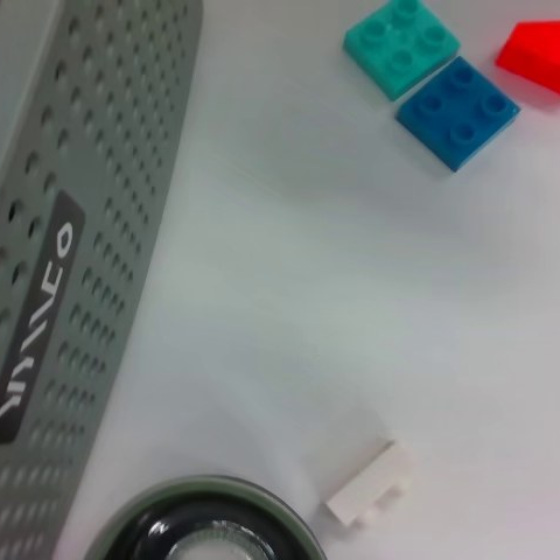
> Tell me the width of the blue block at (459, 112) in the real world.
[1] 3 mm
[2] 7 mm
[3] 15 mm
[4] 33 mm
[4] 33 mm
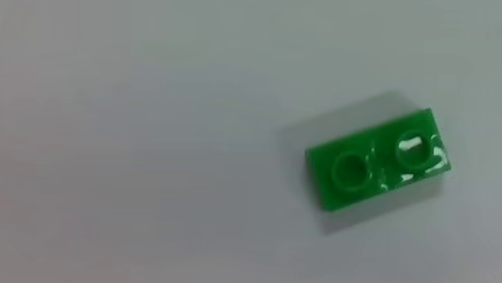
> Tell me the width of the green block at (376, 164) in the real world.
16 mm
